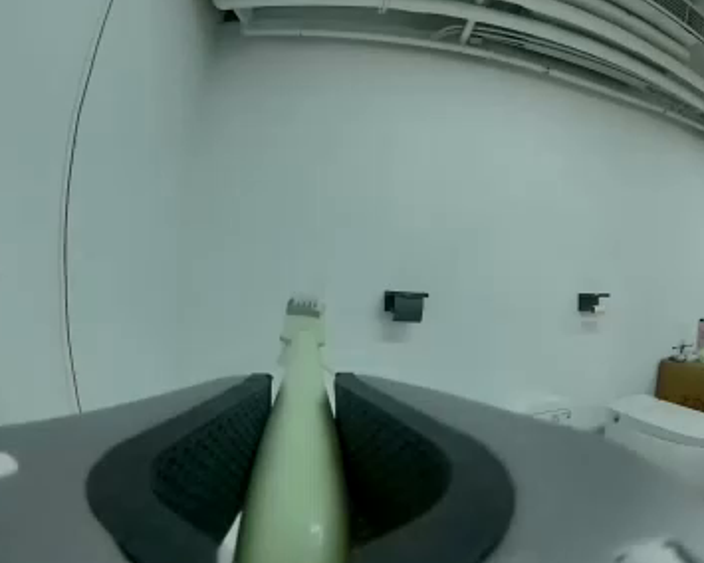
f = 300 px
What's the z-distance of the spot at (383, 234) from the camera?
Answer: Somewhere near 1.41 meters.
What's the z-distance of the spot at (433, 314) from the camera?
Answer: Somewhere near 1.43 meters.
What's the z-distance of the spot at (300, 153) from the camera?
Answer: Somewhere near 1.37 meters.
What's the z-distance of the spot at (361, 64) from the camera?
Answer: Somewhere near 1.42 meters.
What's the z-distance of the spot at (316, 113) from the camera?
Answer: Somewhere near 1.38 meters.
What's the z-distance of the spot at (520, 115) from the camera?
Answer: Somewhere near 1.52 meters.
How far from the camera would you say the spot at (405, 20) is?
Answer: About 1.47 meters from the camera.
How far would I have to move to get from the spot at (433, 314) to the spot at (383, 234) in a straight line?
Answer: I get 0.44 meters.
